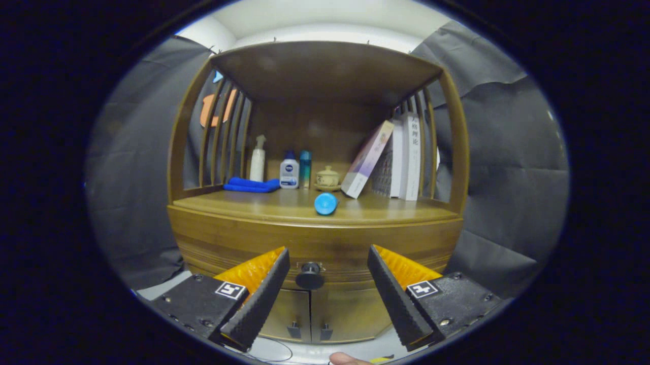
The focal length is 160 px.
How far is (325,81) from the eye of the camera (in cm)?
37.5

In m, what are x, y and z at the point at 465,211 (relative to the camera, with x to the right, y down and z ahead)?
(0.663, 0.147, 0.573)

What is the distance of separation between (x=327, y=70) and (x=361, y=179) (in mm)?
336

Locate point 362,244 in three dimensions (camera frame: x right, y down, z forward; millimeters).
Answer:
(44, 93, 204)

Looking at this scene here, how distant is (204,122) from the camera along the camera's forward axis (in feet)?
2.376

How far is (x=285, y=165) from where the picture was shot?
488 mm

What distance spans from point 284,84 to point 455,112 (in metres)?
0.459

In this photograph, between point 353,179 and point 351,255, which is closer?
point 351,255

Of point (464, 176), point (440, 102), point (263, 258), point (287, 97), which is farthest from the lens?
point (440, 102)

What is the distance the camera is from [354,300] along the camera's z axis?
20.7 centimetres

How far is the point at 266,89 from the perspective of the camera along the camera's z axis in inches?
16.09

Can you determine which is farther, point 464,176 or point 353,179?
point 353,179

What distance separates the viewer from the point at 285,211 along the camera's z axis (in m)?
0.242

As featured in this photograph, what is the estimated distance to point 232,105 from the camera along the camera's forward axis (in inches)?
13.97

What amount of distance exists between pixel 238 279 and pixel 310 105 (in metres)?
0.593

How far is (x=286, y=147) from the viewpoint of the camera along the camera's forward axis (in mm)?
528

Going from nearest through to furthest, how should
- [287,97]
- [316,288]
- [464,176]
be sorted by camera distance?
[316,288]
[464,176]
[287,97]

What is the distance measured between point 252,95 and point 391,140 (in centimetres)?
48.5

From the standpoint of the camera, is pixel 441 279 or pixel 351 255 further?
pixel 351 255

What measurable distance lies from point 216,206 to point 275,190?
0.765 ft

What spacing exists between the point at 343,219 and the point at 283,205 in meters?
0.120

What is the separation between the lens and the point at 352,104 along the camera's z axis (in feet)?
1.724

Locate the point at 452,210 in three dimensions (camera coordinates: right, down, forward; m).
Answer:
(0.235, 0.057, 0.242)
